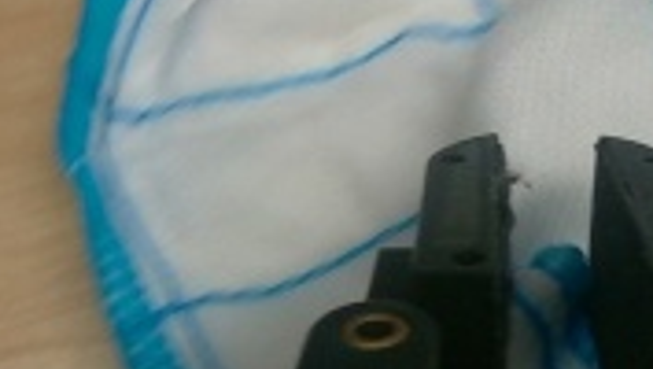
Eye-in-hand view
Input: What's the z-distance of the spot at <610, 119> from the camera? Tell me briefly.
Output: Depth: 113 mm.
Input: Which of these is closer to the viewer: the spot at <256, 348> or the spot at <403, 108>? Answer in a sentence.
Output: The spot at <256, 348> is in front.
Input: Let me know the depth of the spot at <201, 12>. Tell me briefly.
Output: Around 159 mm.
